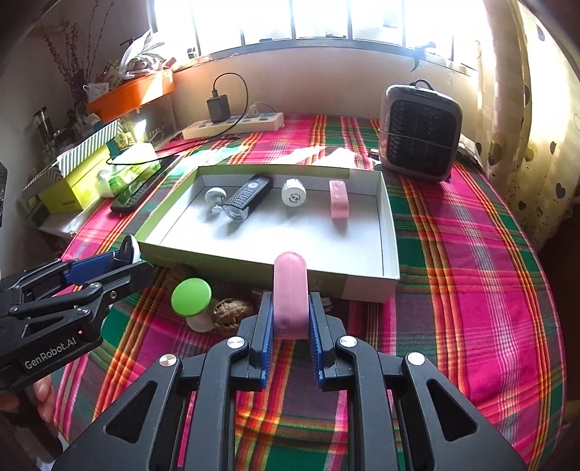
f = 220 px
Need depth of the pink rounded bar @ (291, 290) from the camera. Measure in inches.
Somewhere near 4.3 in.

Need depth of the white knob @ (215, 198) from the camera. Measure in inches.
Somewhere near 9.8 in.

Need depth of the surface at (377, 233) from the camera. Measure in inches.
Somewhere near 8.3 in.

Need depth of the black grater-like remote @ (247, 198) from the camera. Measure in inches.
Somewhere near 9.1 in.

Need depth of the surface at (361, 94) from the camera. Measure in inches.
Somewhere near 17.8 in.

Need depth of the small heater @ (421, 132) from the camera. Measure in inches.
Somewhere near 8.9 in.

